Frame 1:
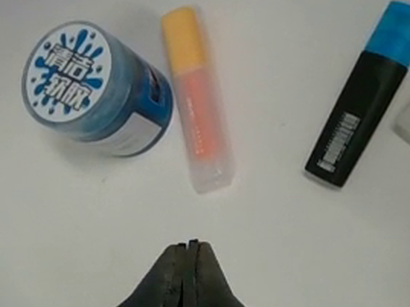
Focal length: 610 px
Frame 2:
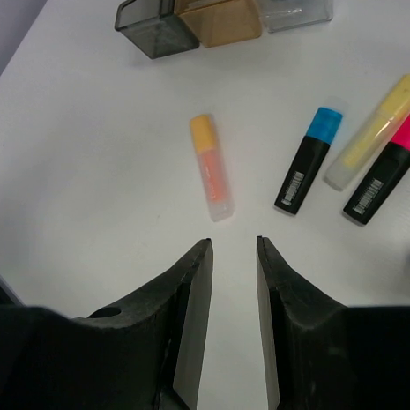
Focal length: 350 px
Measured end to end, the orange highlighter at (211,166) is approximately 0.12 m.
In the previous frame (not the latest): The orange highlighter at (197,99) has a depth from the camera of 0.36 m.
